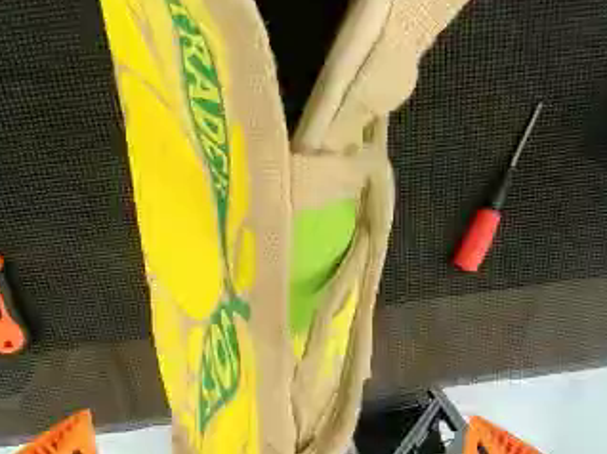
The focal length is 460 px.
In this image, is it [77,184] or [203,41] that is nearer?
[203,41]

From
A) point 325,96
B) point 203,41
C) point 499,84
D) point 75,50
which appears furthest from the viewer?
point 499,84

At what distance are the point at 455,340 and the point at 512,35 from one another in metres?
0.30

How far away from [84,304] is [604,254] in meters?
0.56

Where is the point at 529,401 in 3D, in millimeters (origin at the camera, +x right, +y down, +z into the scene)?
(669, 513, 1299)

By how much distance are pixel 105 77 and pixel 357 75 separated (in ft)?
1.05

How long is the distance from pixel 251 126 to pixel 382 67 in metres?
0.05

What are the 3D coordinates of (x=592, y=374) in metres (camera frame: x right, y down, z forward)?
(0.841, 0.429, 1.301)

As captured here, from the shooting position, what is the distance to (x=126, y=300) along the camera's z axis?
468 millimetres

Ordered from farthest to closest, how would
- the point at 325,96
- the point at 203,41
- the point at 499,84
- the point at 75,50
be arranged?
the point at 499,84
the point at 75,50
the point at 203,41
the point at 325,96

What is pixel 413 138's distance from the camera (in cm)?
47.1

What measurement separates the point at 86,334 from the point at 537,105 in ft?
1.67

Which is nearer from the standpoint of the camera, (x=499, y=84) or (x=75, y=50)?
(x=75, y=50)

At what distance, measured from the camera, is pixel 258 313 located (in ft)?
0.67

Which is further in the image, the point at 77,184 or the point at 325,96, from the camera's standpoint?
the point at 77,184

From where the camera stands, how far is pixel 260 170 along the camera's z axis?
7.06 inches

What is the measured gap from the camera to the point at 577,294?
1.733 feet

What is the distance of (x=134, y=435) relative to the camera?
46.94 inches

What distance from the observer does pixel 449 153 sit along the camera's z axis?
1.570 ft

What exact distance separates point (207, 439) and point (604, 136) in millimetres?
475

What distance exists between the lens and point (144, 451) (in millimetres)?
1202

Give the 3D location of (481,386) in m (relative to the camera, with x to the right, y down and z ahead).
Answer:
(0.515, 0.456, 1.271)

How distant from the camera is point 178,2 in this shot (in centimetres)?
20.6
